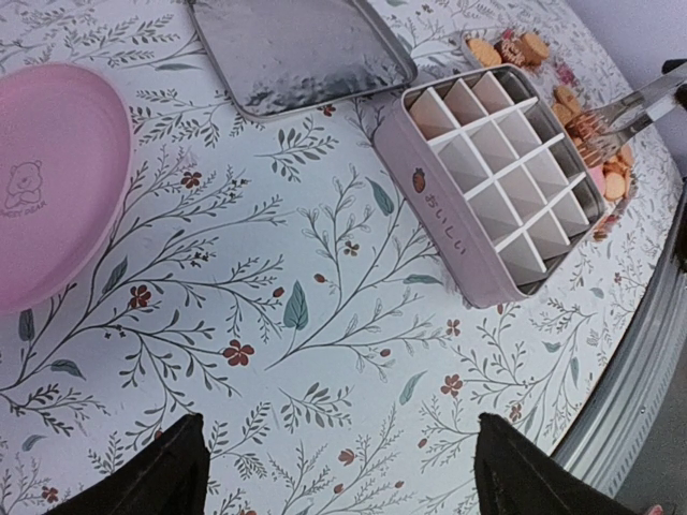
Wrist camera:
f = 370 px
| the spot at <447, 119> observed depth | 10in |
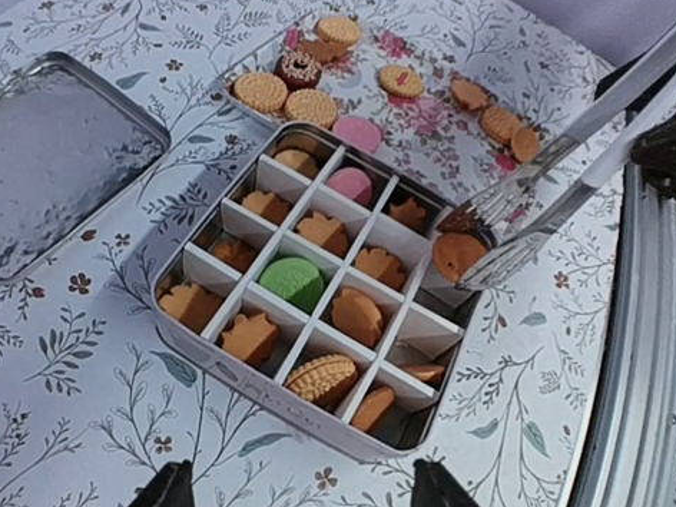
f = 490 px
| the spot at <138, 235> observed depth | 13in |
